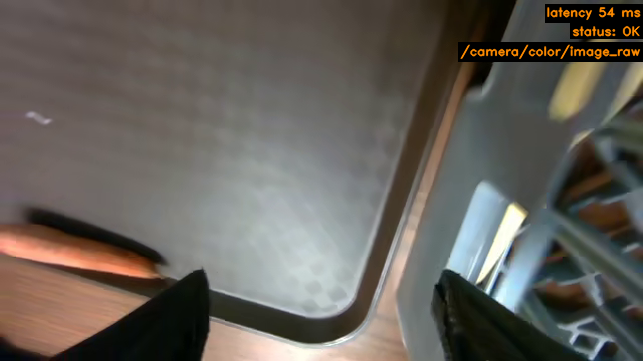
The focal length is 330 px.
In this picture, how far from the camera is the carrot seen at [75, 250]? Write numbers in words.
Twenty-four centimetres.

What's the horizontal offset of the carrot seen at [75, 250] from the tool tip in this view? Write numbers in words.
Eighteen centimetres left.

